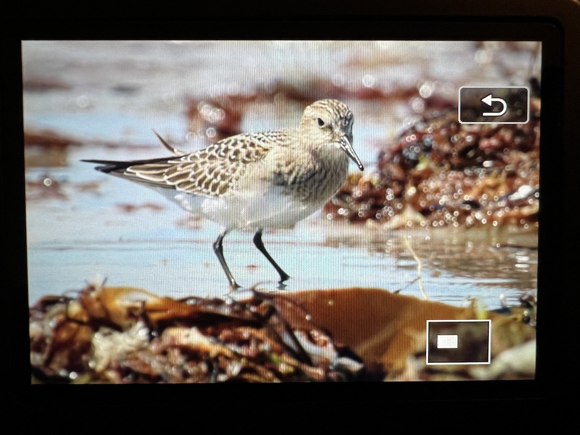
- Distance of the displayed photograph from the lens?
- 11 centimeters
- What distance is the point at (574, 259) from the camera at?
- 11 centimeters
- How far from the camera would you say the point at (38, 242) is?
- 11 centimeters
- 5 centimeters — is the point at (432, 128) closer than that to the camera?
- no
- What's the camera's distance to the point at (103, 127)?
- 11 centimeters
